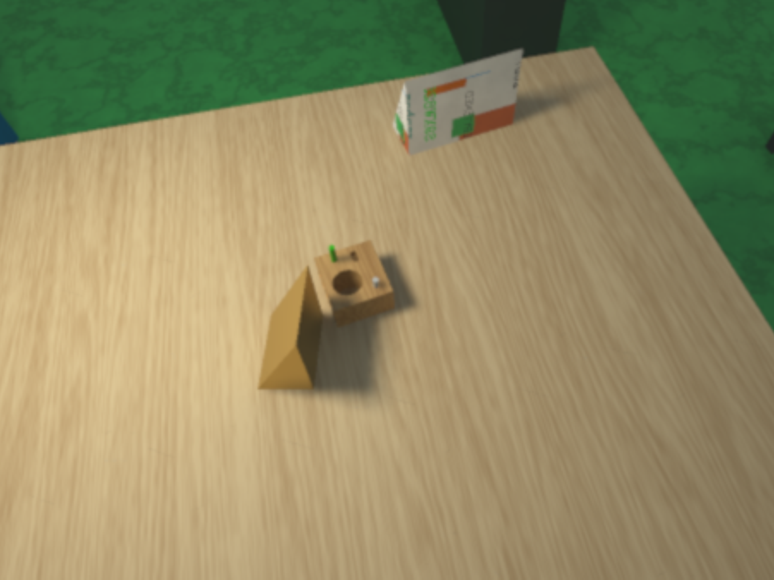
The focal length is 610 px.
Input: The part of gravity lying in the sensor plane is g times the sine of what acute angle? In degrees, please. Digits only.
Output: 33
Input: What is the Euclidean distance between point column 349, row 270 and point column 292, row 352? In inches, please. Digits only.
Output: 6
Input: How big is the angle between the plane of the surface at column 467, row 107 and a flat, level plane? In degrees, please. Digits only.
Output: 90
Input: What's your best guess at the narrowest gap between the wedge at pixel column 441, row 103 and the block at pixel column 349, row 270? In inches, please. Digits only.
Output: 7
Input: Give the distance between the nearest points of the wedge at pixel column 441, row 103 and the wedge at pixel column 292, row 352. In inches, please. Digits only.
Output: 10
